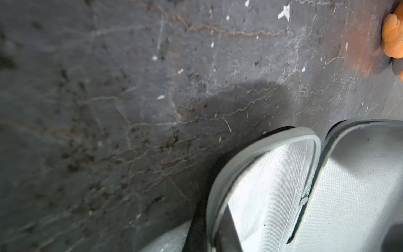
The range from the camera to the point at (382,24) is 203 mm.
The range from the camera to the point at (100,150) is 62 mm.
The range from the camera to the point at (165,189) is 85 mm.
The range from the camera to the point at (199,107) is 79 mm.
The range from the camera to the point at (370,54) is 211 mm.
The range from the camera to the point at (240,81) is 89 mm.
